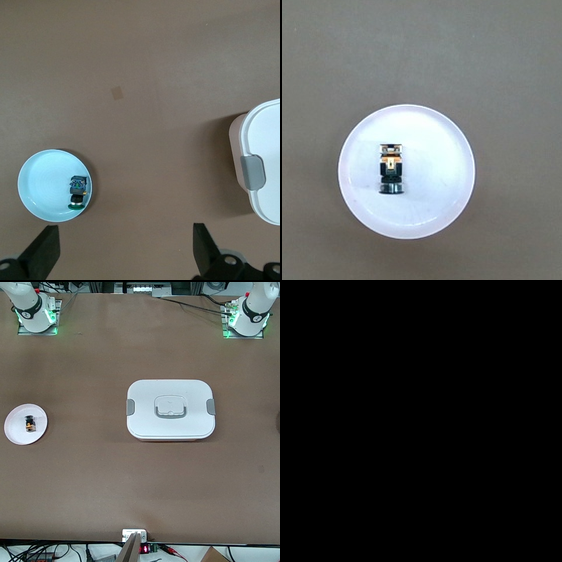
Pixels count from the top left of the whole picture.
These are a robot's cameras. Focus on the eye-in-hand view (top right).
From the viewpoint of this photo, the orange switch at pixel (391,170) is 50.8 cm away.
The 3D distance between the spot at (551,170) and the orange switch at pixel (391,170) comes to 22.1 cm.
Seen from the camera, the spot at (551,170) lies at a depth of 55.4 cm.
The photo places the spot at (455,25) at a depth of 53.6 cm.
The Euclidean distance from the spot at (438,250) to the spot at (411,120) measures 19.1 cm.
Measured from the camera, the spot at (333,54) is 53.5 cm away.
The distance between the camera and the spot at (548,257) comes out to 56.4 cm.
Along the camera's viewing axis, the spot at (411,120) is 53.4 cm out.
